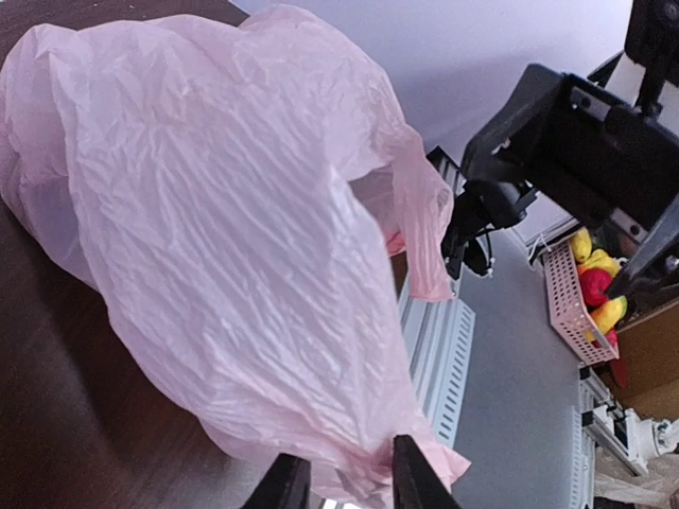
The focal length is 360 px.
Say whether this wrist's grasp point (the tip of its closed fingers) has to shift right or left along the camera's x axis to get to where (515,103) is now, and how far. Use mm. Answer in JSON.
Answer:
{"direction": "right", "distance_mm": 72}

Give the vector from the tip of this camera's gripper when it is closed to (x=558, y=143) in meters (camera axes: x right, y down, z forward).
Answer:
(0.115, -0.120, 0.074)

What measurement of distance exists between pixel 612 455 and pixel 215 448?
0.839m

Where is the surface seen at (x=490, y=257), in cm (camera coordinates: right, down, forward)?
(24.5, -1.4, 58.3)

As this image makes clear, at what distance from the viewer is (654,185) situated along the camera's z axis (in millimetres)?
130

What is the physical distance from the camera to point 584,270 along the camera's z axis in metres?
0.636

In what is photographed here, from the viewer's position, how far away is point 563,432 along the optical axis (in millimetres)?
499

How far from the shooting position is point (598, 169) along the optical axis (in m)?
0.155

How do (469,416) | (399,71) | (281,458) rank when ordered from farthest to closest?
(399,71) → (469,416) → (281,458)

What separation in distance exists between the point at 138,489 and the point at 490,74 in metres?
0.731

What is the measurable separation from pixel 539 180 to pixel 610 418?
0.823 metres

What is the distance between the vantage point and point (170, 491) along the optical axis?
18.8 centimetres

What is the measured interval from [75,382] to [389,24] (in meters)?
0.678

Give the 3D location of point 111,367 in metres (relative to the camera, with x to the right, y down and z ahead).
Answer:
(-0.166, 0.072, 0.206)

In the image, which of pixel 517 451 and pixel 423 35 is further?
pixel 423 35

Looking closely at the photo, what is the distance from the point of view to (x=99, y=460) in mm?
171

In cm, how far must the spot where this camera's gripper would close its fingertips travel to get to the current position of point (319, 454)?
1.4

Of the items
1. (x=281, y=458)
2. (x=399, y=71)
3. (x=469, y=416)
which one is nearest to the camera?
(x=281, y=458)

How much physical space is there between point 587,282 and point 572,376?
19.4cm

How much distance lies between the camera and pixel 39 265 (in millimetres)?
199

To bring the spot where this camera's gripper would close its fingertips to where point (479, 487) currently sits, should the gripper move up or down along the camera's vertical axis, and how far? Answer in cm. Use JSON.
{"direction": "down", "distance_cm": 20.4}

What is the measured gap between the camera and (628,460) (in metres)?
0.580

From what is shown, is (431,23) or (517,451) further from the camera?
(431,23)

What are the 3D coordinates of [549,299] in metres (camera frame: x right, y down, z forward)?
(0.421, 0.072, 0.667)

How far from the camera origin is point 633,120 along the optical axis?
0.397 feet

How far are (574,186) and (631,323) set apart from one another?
116.45 inches
